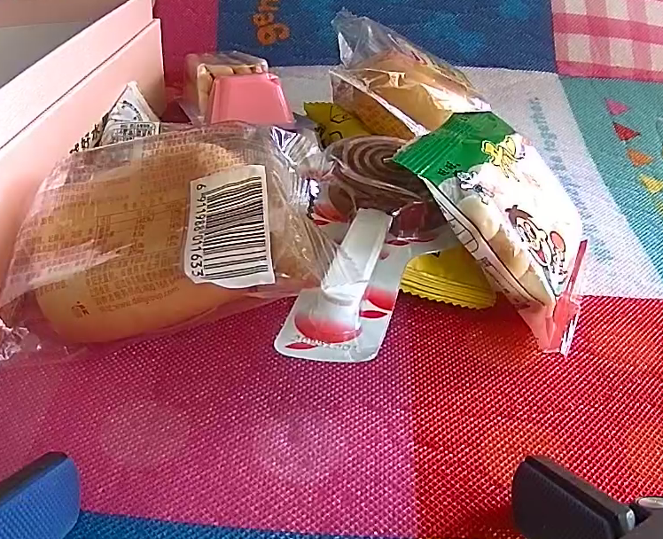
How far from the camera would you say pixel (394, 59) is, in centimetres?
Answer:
That's 27.3 centimetres.
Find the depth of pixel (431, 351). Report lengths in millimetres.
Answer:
Depth: 194 millimetres.
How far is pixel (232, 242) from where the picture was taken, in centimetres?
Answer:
Estimated at 16.4 centimetres.
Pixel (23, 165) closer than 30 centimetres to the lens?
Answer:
yes
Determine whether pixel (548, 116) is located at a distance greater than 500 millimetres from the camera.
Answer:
no
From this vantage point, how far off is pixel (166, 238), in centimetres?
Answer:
I'd estimate 17.0 centimetres.
